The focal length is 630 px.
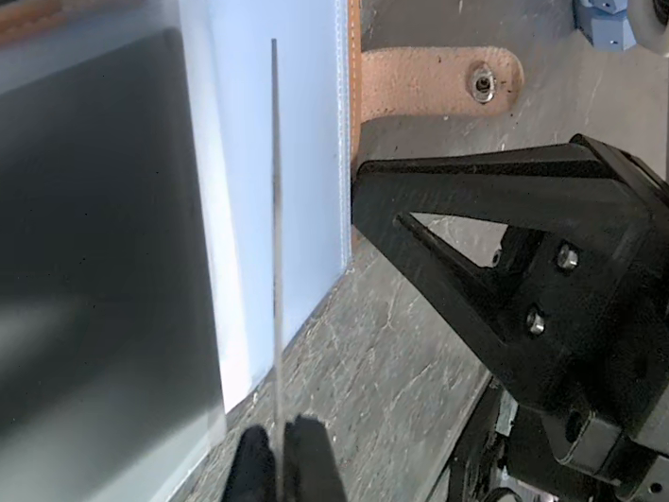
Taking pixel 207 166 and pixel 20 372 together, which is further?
pixel 207 166

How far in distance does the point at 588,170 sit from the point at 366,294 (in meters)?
0.09

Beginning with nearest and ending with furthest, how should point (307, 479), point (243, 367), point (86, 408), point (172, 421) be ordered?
point (307, 479)
point (86, 408)
point (172, 421)
point (243, 367)

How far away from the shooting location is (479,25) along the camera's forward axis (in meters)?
0.31

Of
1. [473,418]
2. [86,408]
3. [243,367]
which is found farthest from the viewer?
[473,418]

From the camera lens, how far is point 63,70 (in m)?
0.09

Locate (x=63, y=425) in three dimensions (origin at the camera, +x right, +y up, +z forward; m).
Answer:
(-0.047, -0.027, 0.115)

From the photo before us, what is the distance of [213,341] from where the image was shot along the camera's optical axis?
0.486 ft

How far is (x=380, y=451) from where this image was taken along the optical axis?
11.71 inches

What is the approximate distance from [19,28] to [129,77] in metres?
0.02

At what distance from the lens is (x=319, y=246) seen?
0.19 metres

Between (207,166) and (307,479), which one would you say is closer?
(307,479)

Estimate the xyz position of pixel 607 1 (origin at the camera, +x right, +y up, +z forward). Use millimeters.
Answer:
(218, 188, 500)

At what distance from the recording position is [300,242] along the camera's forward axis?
0.17 meters

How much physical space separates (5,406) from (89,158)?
38mm

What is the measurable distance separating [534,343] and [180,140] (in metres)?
0.13

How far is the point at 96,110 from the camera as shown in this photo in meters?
0.10

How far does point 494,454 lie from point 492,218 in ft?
1.01

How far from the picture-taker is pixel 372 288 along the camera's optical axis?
251mm

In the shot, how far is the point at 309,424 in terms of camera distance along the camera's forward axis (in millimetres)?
105

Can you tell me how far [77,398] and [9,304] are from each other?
25mm

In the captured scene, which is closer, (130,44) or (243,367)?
(130,44)

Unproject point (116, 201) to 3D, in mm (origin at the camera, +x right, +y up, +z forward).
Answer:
(-39, 8, 110)
